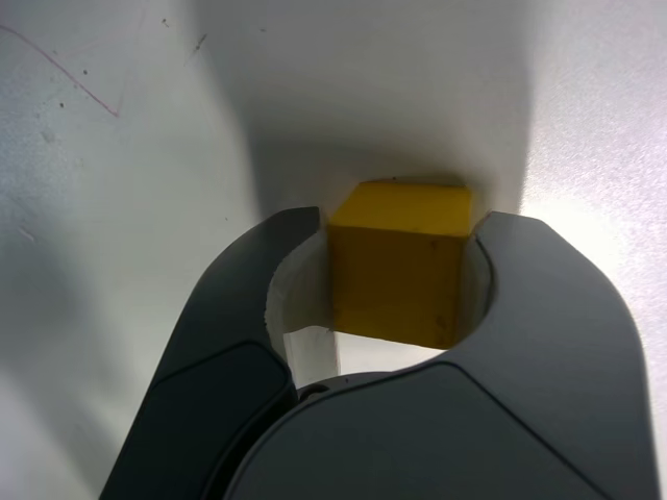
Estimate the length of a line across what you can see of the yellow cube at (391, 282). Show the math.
Real span ≈ 5.2 cm
Endpoints: (384, 340), (405, 183)
Span in pixels = √((405 − 384)² + (340 − 183)²) = 158 px
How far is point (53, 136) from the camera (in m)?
0.18
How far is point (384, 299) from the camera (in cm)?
11.6
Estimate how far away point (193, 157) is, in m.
0.16
